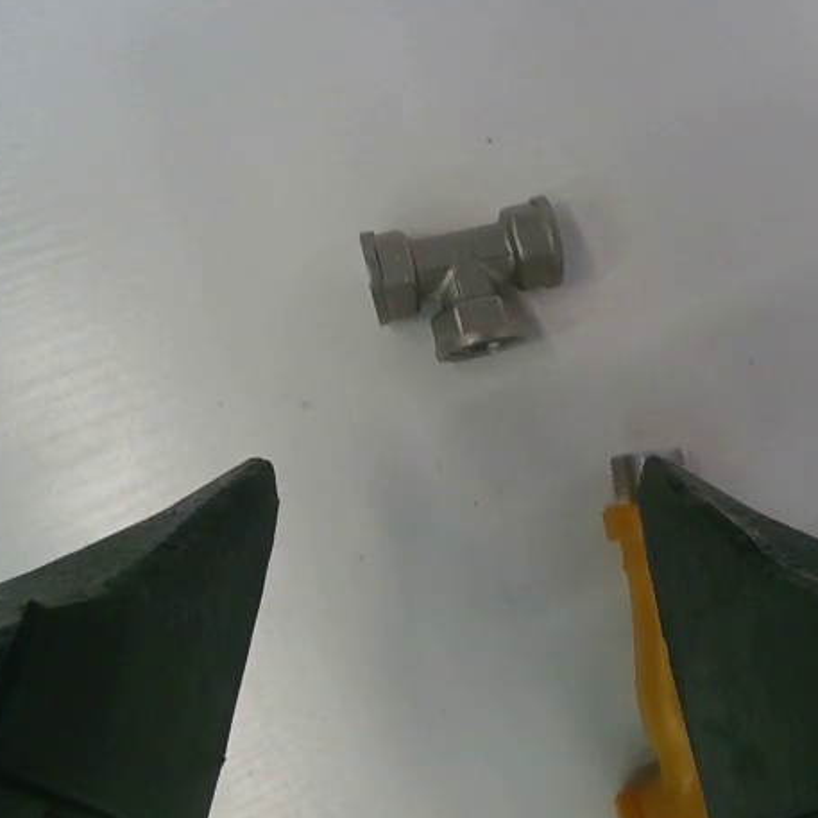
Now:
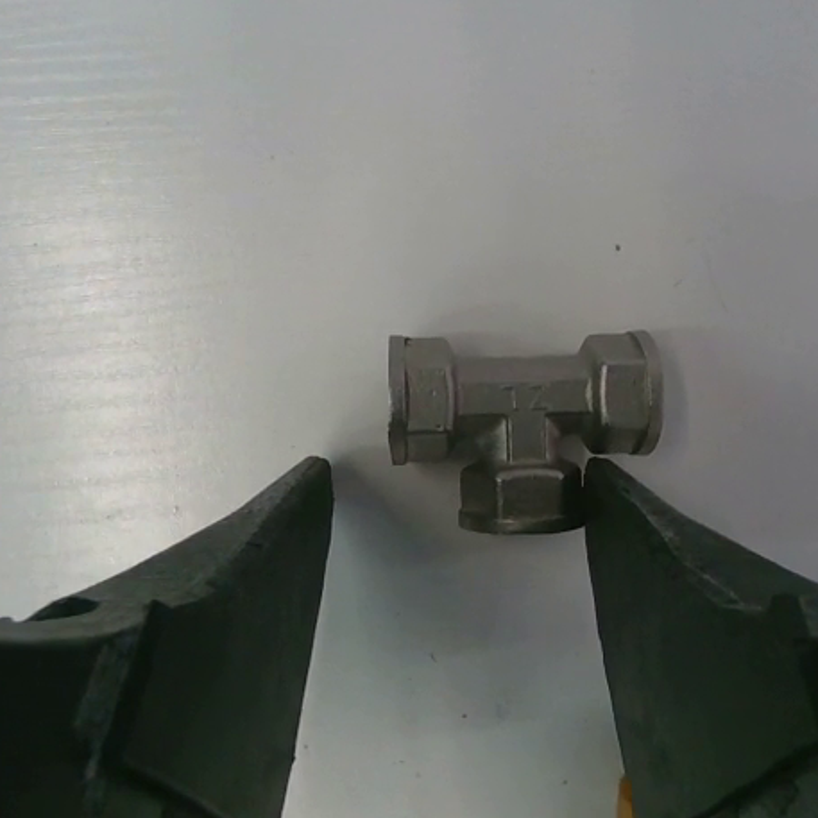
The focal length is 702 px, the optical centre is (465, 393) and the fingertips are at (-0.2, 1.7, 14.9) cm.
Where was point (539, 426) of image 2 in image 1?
[477, 269]
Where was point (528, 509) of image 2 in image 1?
[482, 324]
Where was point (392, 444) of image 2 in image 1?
[377, 307]
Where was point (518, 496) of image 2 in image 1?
[472, 318]
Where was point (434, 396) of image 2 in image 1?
[397, 259]
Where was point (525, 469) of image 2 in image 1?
[473, 299]
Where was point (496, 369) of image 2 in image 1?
[438, 239]
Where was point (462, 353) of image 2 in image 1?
[414, 236]
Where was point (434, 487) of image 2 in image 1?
[413, 340]
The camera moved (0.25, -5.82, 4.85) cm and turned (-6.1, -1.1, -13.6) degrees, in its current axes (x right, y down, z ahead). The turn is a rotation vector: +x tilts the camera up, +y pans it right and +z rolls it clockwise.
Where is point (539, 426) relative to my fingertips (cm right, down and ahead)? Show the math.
In image 1: (477, 269)
Lens distortion: small
Without the rotation = (477, 269) rotated by (6.1, 1.1, 13.6) degrees = (529, 199)
Disparity in y = 199 - 426 = -227 px
Pixels from centre = 199 - 393 = -194 px
Depth = (focal length × move down - pixels from centre × move ahead) / disparity = (702 × (-5.82) - (-194) × 4.85) / (-227) = (-4085.64 - (-940.9)) / (-227) = -3144.74 / (-227) = 13.9 cm
Right of the camera = (x - centre x) × depth / focal length = (539 - 465) × 13.9 / 702 = 1.5 cm
Down from the camera = (y - centre y) × depth / focal length = (426 - 393) × 13.9 / 702 = 0.7 cm
Offset = (right, down, depth) - fingertips = (1.5, 0.7, 13.9) - (-0.2, 1.7, 14.9) = (1.7, -1.0, -1.0) cm
Is that point where the fingertips would close? maybe
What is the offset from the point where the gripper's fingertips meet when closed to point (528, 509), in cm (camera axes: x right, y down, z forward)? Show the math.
In image 1: (482, 324)
Lens distortion: small
Without the rotation = (482, 324) rotated by (6.1, 1.1, 13.6) degrees = (521, 256)
Disparity in y = 256 - 509 = -253 px
Pixels from centre = 256 - 393 = -137 px
Depth = (focal length × move down - pixels from centre × move ahead) / disparity = (702 × (-5.82) - (-137) × 4.85) / (-253) = (-4085.64 - (-664.45)) / (-253) = -3421.19 / (-253) = 13.5 cm
Right of the camera = (x - centre x) × depth / focal length = (528 - 465) × 13.5 / 702 = 1.2 cm
Down from the camera = (y - centre y) × depth / focal length = (509 - 393) × 13.5 / 702 = 2.2 cm
Offset = (right, down, depth) - fingertips = (1.2, 2.2, 13.5) - (-0.2, 1.7, 14.9) = (1.4, 0.5, -1.4) cm
Is that point where the fingertips would close? yes
